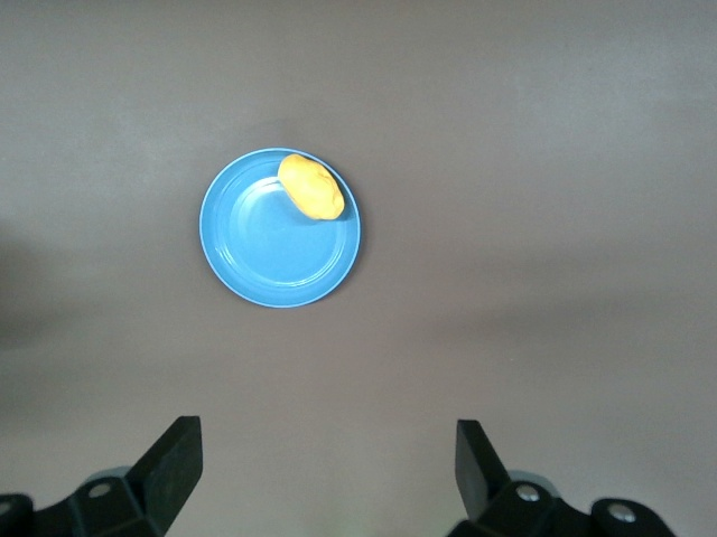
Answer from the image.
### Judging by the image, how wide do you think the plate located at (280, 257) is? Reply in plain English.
The plate located at (280, 257) has a width of 19.9 centimetres.

